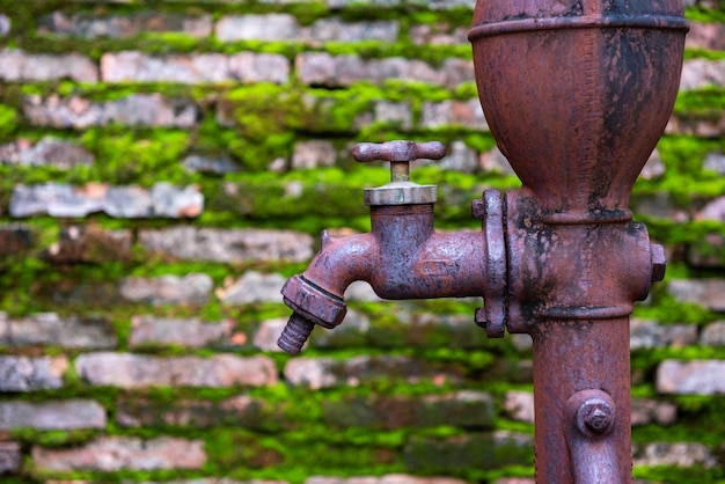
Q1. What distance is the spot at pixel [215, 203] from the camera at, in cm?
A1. 116.5 centimeters from the camera.

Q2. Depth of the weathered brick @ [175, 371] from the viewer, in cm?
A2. The depth is 116.5 centimeters.

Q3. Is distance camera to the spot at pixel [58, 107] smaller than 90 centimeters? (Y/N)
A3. N

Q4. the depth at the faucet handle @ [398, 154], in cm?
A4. About 74.5 centimeters.

